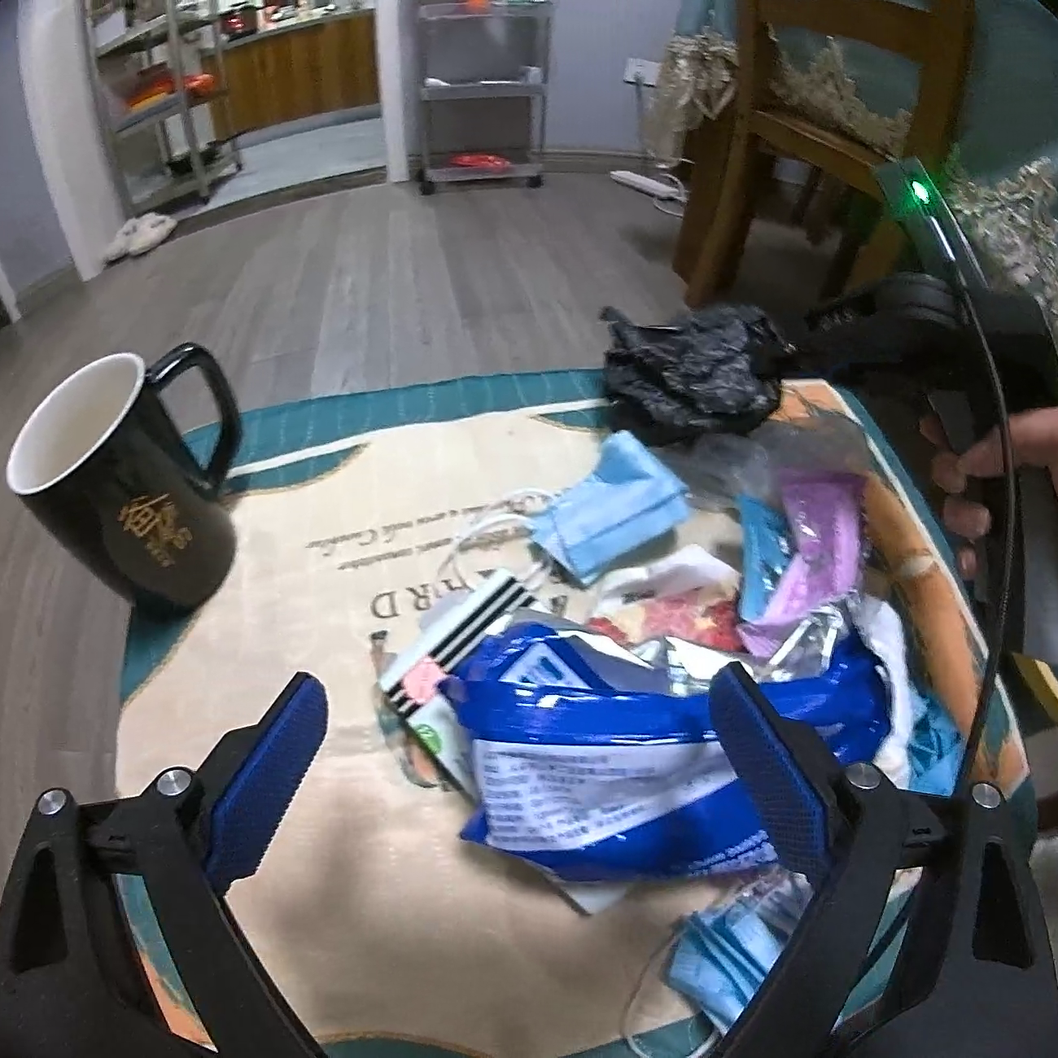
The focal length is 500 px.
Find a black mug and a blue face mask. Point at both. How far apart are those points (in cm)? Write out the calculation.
Black mug: at (101, 465), depth ≈ 13.5 cm
Blue face mask: at (630, 501), depth ≈ 22.7 cm
Offset in the image plane ≈ 20.5 cm
Depth offset = 22.7 - 13.5 = 9.2 cm
Total distance = sqrt(offset in the image plane^2 + depth offset^2) = sqrt(20.5^2 + 9.2^2) = 22.5 cm
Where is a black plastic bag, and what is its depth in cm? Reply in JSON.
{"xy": [706, 373], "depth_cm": 25.6}
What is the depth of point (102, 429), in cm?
17.0
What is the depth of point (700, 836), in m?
0.127
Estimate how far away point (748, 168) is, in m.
0.560
